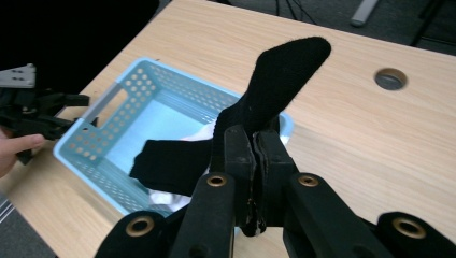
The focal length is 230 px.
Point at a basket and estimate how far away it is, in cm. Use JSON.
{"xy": [173, 103], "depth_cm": 44.3}
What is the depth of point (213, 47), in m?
0.504
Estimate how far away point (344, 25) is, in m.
1.338
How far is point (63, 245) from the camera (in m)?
0.355
